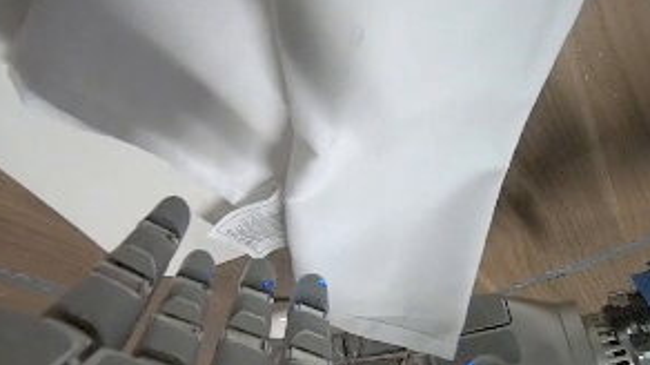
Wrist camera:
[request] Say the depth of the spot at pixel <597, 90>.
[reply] 29.0 centimeters
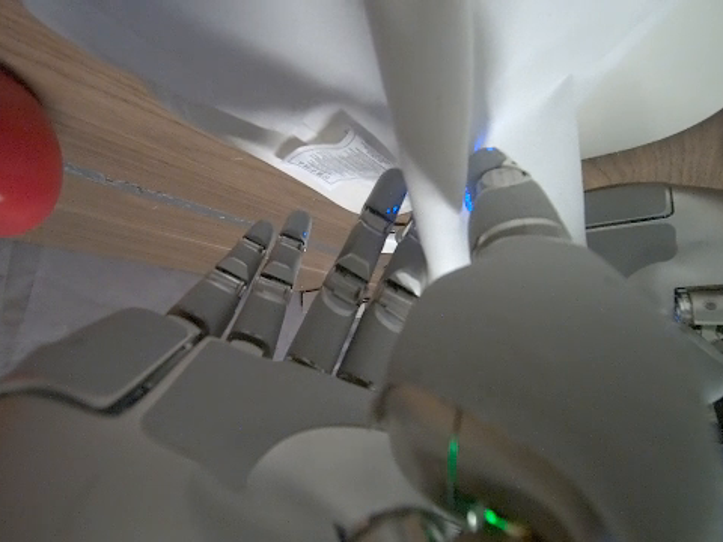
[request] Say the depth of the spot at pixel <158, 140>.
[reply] 20.5 centimeters
